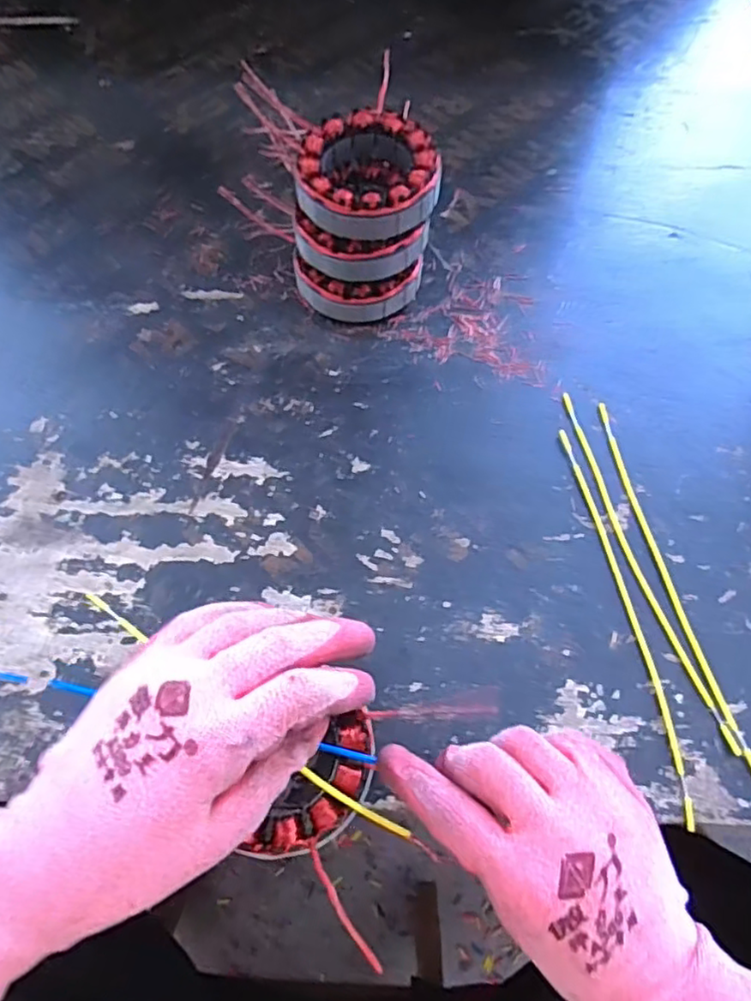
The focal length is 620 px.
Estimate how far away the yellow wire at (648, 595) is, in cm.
36.7
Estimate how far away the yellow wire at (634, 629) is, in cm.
35.5
